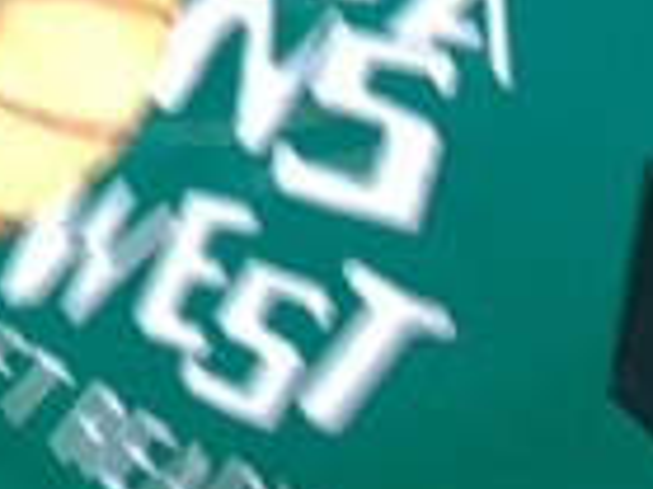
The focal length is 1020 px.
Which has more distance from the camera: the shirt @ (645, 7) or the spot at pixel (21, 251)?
the shirt @ (645, 7)

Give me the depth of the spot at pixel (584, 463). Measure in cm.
about 16.8 cm

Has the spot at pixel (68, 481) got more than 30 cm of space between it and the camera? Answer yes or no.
no

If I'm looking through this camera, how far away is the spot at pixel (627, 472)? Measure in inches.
about 6.6 in

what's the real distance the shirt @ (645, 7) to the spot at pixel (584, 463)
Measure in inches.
about 4.1 in

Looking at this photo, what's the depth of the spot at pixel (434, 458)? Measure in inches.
about 6.5 in

